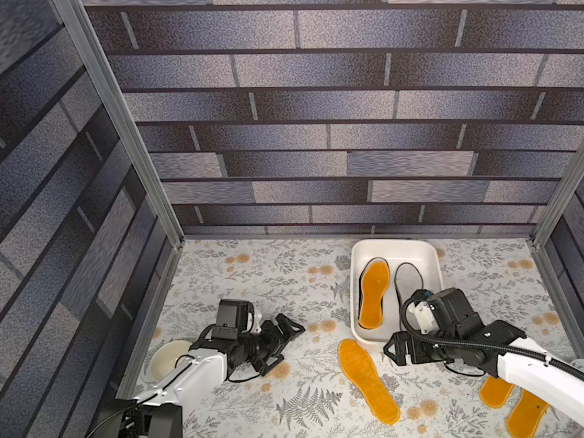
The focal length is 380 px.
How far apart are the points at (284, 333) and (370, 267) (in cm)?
40.7
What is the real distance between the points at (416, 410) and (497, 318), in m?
0.359
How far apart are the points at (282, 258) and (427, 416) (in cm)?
61.6
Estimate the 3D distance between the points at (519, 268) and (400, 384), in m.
0.544
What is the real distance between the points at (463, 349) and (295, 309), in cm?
55.5
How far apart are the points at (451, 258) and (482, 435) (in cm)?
52.9
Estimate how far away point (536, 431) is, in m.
0.846
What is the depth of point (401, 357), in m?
0.747
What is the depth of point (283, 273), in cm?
114.6
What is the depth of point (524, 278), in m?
1.133
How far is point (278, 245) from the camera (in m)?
1.213
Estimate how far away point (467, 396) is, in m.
0.905
